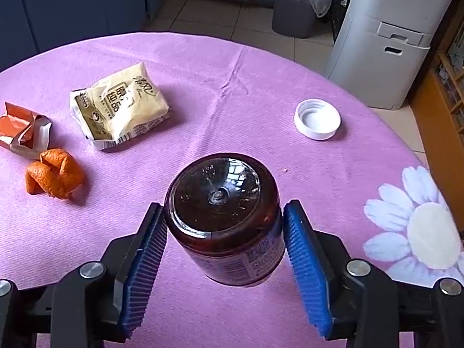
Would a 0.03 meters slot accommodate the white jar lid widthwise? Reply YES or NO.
NO
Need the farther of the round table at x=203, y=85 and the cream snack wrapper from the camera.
The round table
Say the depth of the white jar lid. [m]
Approx. 0.281 meters
